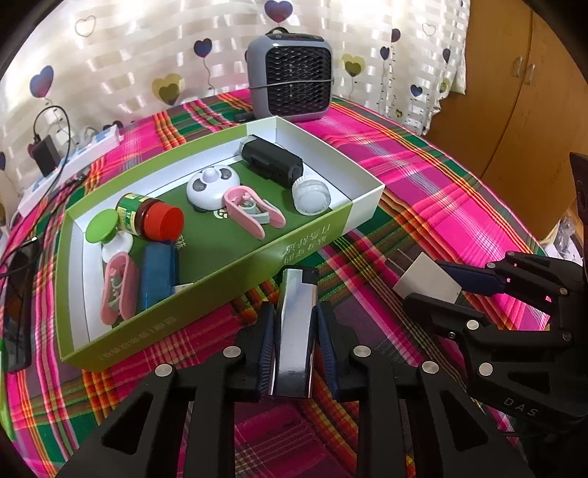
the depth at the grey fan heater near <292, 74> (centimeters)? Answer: Approximately 21.6 centimeters.
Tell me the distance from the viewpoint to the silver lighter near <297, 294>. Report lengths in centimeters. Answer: It's 12.3 centimeters away.
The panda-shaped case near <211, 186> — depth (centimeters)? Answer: Roughly 16.3 centimeters from the viewpoint.
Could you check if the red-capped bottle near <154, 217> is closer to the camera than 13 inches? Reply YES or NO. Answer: YES
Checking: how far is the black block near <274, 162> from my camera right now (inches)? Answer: The camera is 6.9 inches from the black block near <274, 162>.
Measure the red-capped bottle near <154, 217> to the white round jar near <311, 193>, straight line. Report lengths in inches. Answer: Estimated: 4.3 inches.
